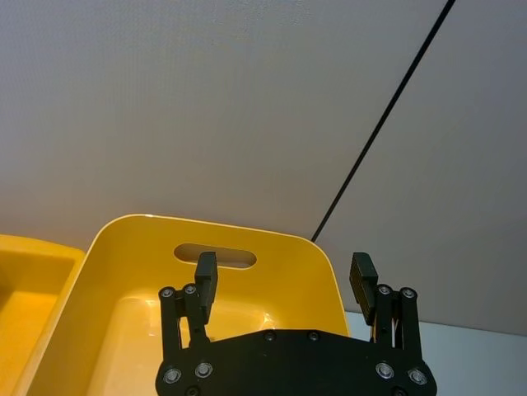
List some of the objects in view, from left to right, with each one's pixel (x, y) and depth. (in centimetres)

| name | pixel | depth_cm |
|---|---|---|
| yellow plastic bin | [36, 276] | 29.6 |
| yellow plastic bin | [105, 340] | 30.3 |

